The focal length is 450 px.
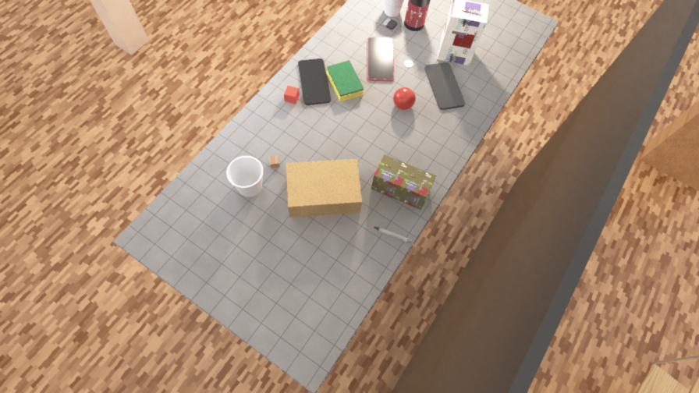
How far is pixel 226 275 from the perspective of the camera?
3.411 ft

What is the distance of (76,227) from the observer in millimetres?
1952

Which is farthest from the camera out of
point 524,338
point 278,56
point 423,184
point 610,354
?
point 278,56

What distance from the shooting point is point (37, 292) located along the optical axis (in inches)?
72.05

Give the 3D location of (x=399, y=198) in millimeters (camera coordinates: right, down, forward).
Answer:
(123, 5, 1127)

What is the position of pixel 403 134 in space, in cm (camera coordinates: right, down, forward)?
(14.6, -16.7, 122.3)

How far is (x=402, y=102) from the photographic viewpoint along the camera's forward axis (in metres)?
1.213

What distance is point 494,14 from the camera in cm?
142.7

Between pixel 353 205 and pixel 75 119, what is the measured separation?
1.765 metres

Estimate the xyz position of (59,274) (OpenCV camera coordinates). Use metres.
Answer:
(-1.188, 0.318, 1.864)

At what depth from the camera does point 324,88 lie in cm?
126.5

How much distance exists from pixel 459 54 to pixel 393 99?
25.2cm

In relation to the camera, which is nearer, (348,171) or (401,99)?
(348,171)

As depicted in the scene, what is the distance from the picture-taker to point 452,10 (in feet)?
3.937

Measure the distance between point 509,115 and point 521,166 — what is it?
11.70 inches

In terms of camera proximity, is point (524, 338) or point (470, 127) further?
point (470, 127)

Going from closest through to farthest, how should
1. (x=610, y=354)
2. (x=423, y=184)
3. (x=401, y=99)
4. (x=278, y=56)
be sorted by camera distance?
1. (x=423, y=184)
2. (x=401, y=99)
3. (x=610, y=354)
4. (x=278, y=56)

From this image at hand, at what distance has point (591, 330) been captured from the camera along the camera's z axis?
1867mm

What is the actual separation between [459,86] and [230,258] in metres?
0.785

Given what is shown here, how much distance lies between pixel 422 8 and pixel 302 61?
376mm

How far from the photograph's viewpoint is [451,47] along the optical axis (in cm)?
128.8

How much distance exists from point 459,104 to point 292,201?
55.3 cm

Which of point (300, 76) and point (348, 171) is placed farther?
point (300, 76)
